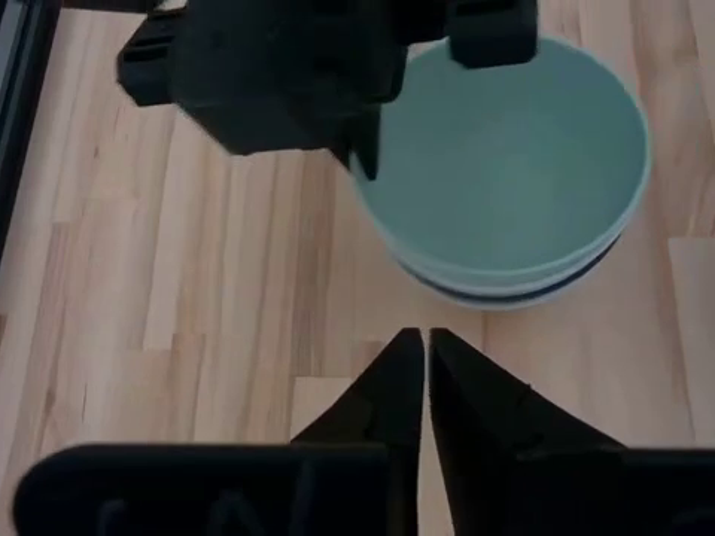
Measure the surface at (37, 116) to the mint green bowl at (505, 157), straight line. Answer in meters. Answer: 0.412
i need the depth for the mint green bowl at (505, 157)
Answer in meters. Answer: 0.283
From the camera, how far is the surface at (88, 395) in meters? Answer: 0.364
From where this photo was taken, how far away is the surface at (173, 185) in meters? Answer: 0.408
